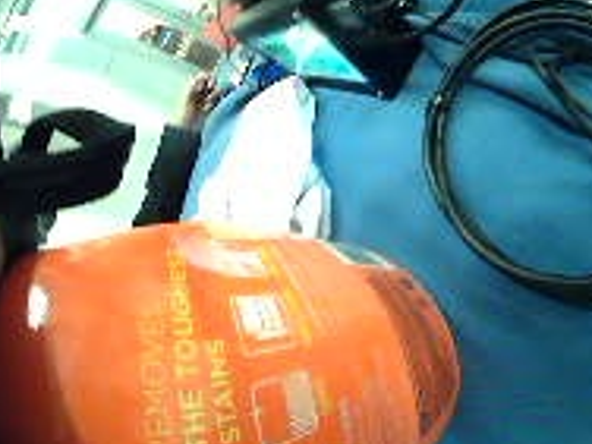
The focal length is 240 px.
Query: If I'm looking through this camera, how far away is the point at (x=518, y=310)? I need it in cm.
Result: ~7.0 centimetres
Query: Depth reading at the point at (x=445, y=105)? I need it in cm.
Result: ~10.9 centimetres
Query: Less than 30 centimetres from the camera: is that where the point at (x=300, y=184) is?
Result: yes
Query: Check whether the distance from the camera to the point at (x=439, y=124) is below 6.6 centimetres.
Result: no
